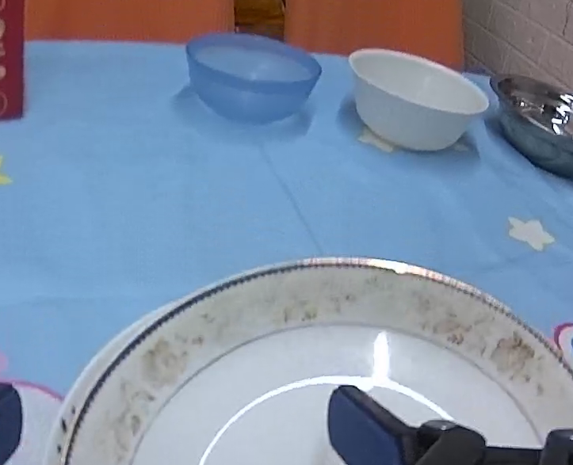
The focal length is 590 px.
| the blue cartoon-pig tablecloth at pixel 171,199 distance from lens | 12.9 inches |
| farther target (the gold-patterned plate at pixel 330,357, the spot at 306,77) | The spot at 306,77 |
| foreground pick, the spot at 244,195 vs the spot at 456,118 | The spot at 244,195 |
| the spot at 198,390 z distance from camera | 7.1 inches |
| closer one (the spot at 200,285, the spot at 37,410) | The spot at 37,410 |
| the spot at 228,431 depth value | 7.0 inches |
